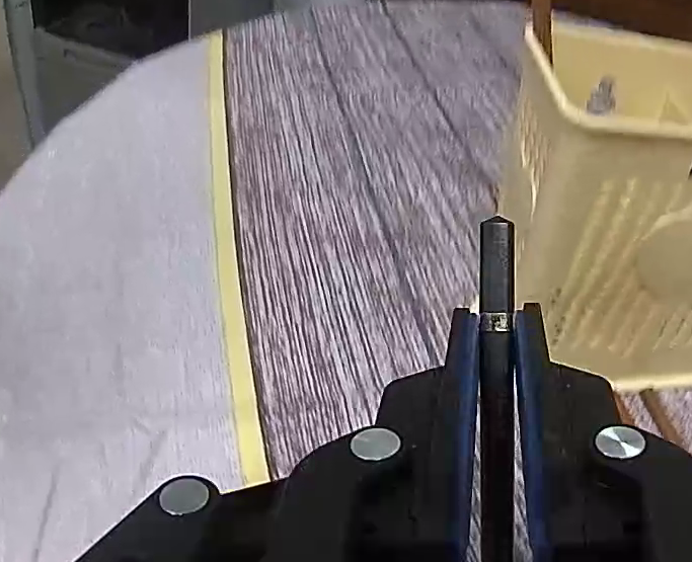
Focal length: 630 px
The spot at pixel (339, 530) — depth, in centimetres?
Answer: ~7.0 centimetres.
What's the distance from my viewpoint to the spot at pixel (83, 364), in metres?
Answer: ~0.280 metres.
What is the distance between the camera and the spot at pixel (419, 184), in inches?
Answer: ~15.1 inches.
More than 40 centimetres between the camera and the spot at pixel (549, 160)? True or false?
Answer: False.
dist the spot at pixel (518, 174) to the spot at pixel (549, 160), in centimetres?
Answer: ~4.3 centimetres.
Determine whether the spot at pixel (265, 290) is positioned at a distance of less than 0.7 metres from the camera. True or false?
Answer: True.
